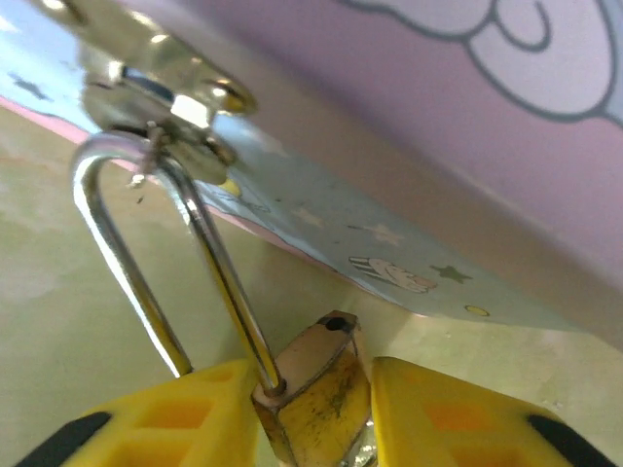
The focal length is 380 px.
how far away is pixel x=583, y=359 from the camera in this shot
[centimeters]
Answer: Roughly 13.0 centimeters.
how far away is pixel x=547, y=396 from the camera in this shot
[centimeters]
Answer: Roughly 12.4 centimeters.
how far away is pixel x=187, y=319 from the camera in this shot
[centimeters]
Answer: Roughly 9.3 centimeters.
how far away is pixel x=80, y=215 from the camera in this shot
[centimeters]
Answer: Roughly 8.9 centimeters.
